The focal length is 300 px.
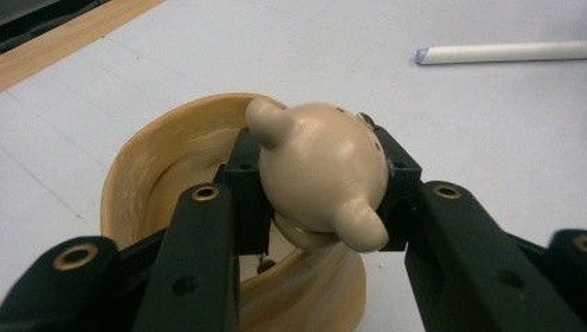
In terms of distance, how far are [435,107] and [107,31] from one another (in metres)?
0.33

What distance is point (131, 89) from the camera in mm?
234

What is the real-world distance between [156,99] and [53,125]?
0.07m

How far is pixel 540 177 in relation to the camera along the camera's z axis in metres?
0.17

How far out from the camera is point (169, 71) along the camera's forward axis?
0.24 m

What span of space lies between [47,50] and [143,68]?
13.9 centimetres

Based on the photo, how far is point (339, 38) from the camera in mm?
262

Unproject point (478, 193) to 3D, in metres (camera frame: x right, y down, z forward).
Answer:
(0.104, 0.016, 0.169)

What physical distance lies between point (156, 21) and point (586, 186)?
356mm

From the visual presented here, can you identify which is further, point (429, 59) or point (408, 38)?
point (408, 38)

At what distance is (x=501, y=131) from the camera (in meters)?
0.19

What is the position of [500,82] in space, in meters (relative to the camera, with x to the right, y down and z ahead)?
(0.153, -0.062, 0.220)

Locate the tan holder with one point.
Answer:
(167, 167)

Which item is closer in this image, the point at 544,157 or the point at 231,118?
the point at 231,118

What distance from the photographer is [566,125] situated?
0.19 metres

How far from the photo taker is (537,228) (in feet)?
0.51

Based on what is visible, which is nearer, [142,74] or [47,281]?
[47,281]

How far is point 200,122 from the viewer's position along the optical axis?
101 millimetres
